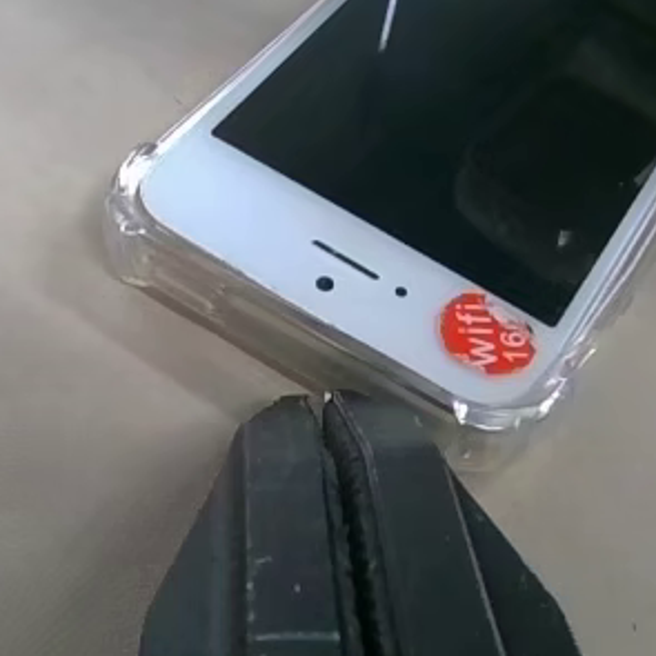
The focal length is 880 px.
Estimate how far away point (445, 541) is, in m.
0.07
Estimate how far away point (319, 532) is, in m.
0.07
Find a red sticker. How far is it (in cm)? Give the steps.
Location: (494, 343)
Edge pixels: (444, 309), (528, 366)
Span in pixels = √((528 - 444)² + (366 - 309)²) = 102 px
Real span ≈ 1.2 cm
Depth = focal length · real span / span in pixels = 880 · 1.2 / 102 = 10.4 cm
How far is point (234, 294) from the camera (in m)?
0.11
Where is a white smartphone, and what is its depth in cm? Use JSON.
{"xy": [445, 165], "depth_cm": 11.9}
